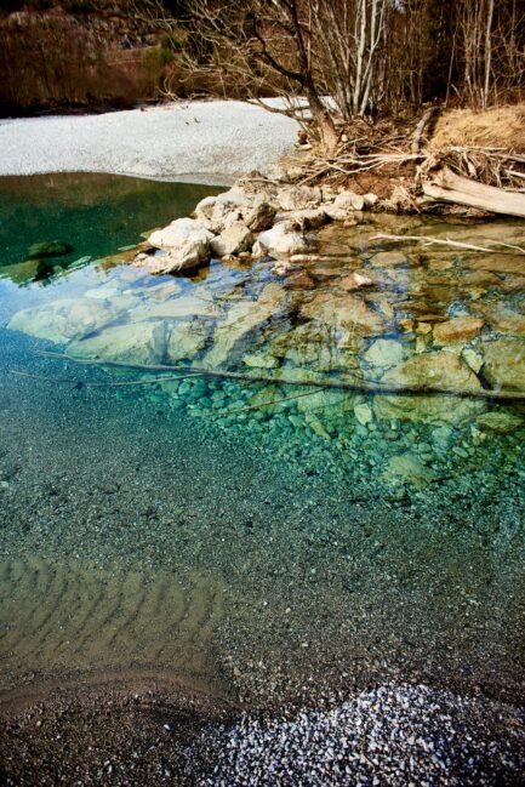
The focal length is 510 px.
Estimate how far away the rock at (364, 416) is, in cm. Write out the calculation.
Edges: (363, 403), (363, 426)
Real size ≈ 14.3 cm
Size in the image = 426 − 403 = 23 px
Depth = focal length × real size ÷ size in the image = 510 × 14.3 ÷ 23 = 317.1 cm
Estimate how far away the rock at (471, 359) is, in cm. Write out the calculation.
Edges: (464, 348), (478, 373)
Real size ≈ 19.8 cm
Size in the image = √((478 − 464)² + (373 − 348)²) = 29 px
Depth = focal length × real size ÷ size in the image = 510 × 19.8 ÷ 29 = 348.2 cm
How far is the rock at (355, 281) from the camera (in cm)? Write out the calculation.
Edges: (339, 287), (372, 278)
Real size ≈ 30.9 cm
Size in the image = √((372 − 339)² + (287 − 278)²) = 34 px
Depth = focal length × real size ÷ size in the image = 510 × 30.9 ÷ 34 = 463.5 cm
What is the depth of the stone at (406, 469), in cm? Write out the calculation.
Edges: (385, 468), (434, 476)
Real size ≈ 26.4 cm
Size in the image = √((434 − 385)² + (476 − 468)²) = 50 px
Depth = focal length × real size ÷ size in the image = 510 × 26.4 ÷ 50 = 269.3 cm
